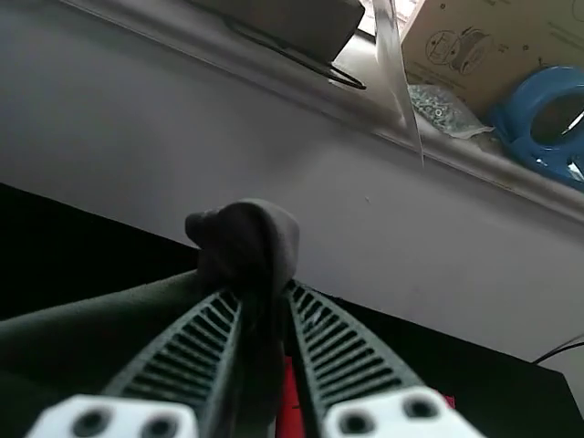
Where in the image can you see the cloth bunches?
(247, 237)

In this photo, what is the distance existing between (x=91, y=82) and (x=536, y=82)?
0.405m

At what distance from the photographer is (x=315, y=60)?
1.235 ft

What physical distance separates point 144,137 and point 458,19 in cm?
31.1

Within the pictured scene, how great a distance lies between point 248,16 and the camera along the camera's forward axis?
35.7 centimetres

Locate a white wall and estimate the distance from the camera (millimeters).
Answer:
[275, 155], 413 millimeters

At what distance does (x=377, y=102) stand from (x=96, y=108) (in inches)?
10.46

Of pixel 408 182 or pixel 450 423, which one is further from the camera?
pixel 408 182

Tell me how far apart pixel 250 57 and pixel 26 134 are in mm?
253

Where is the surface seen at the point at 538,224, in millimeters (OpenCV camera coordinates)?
(259, 12, 429)

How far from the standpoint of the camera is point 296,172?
422 mm

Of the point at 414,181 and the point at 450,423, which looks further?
the point at 414,181

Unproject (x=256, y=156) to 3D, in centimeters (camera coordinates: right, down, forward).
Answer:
(-3.0, -5.7, 41.6)

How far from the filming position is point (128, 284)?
45.3 cm

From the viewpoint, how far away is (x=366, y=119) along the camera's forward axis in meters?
0.377

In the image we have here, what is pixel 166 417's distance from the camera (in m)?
0.074

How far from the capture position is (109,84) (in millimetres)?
384

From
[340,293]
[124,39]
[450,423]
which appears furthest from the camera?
[340,293]

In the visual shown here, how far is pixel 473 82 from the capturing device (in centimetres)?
39.2
